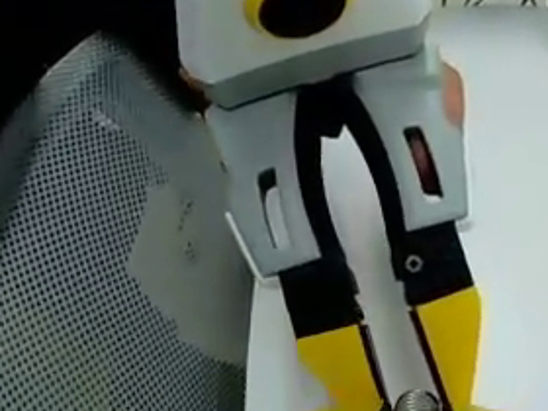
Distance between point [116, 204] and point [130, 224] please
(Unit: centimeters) 1.4 cm
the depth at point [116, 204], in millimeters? 231 mm
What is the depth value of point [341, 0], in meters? 0.095 m
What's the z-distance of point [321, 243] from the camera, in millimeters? 131 mm
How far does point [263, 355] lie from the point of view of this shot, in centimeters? 23.9 cm
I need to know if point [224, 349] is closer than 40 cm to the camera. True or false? true
